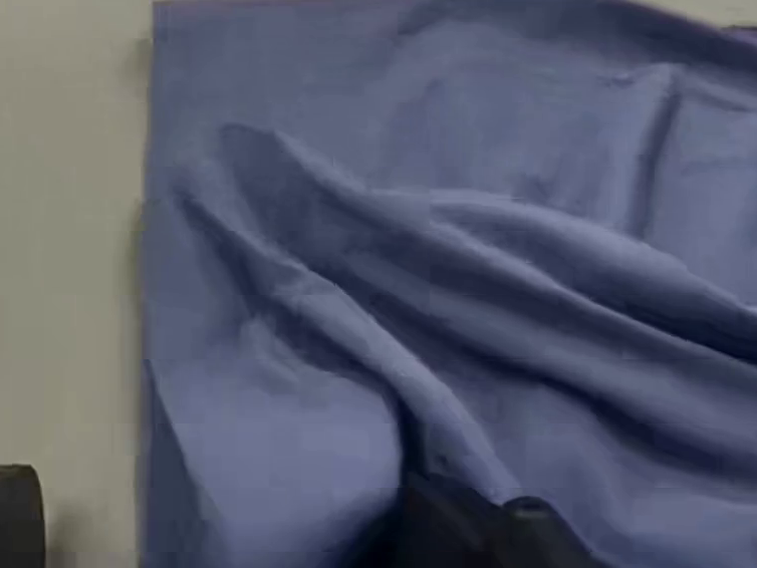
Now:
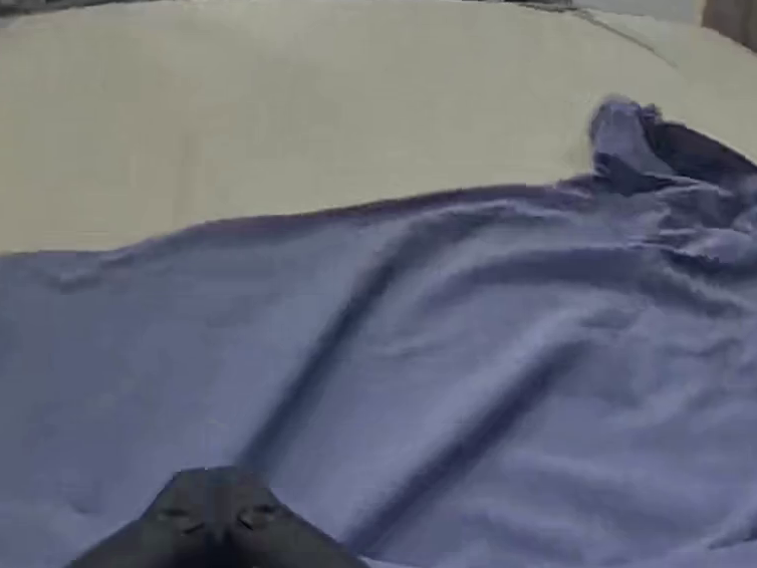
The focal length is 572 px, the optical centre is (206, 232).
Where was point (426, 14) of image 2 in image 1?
out of view
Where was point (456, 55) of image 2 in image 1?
out of view
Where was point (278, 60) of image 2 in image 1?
out of view
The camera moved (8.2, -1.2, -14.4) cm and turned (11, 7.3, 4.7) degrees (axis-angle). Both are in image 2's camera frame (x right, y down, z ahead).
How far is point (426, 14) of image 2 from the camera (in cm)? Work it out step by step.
In image 1: out of view, so can't triangulate
Depth ≈ 86.2 cm
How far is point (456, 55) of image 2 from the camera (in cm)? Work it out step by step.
In image 1: out of view, so can't triangulate
Depth ≈ 67.7 cm
